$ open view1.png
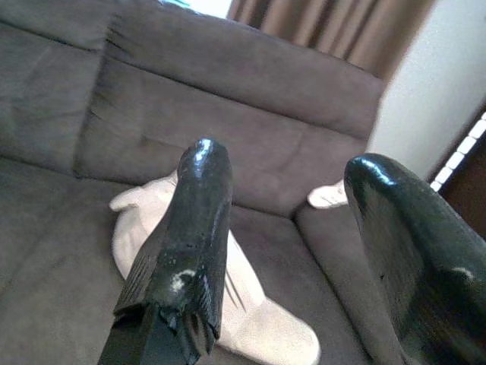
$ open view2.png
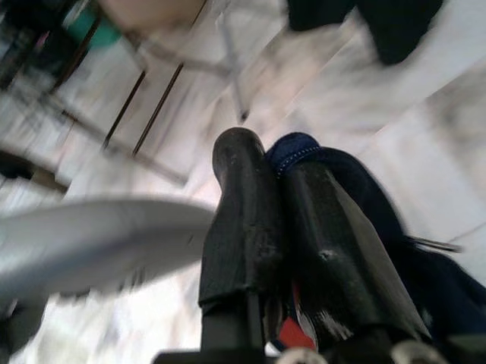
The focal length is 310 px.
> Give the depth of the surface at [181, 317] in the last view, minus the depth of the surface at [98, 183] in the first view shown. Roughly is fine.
13 cm.
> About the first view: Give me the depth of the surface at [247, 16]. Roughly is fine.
98 cm.
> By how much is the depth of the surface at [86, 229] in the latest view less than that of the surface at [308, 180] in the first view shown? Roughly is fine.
67 cm.
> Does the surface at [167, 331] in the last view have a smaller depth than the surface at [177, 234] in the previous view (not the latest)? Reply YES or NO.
NO.
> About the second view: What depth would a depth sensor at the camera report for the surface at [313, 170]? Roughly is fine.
7 cm.
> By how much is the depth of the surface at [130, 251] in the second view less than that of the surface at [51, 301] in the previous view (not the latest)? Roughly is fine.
18 cm.
